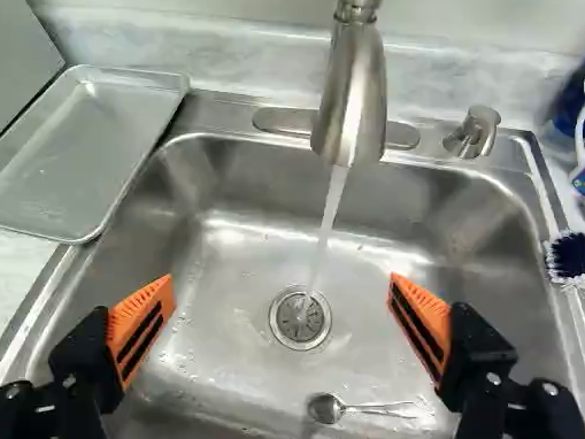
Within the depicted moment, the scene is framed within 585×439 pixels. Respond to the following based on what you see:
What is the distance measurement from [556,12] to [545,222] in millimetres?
271

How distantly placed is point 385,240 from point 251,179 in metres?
0.286

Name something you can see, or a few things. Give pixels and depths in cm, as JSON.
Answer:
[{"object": "sink", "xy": [228, 275], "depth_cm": 52.8}]

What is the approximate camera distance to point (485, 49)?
15.57 inches

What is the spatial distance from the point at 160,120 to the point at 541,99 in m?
0.596

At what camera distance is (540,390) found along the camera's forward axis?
0.344ft

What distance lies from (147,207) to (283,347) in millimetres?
323

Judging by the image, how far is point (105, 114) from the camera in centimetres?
44.4

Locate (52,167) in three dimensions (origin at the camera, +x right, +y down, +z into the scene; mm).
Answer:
(-356, -77, 385)

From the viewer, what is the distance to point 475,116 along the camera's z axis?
0.378 metres

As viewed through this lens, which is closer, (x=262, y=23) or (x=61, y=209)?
(x=61, y=209)

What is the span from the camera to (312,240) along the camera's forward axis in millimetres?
561

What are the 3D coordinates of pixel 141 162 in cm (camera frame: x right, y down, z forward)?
(-20.6, -7.8, 36.4)

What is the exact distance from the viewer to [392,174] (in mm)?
428

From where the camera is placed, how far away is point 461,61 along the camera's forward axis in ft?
1.317

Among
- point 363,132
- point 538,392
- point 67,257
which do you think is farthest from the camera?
point 67,257

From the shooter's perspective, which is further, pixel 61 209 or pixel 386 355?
pixel 386 355

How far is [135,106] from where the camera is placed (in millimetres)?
453
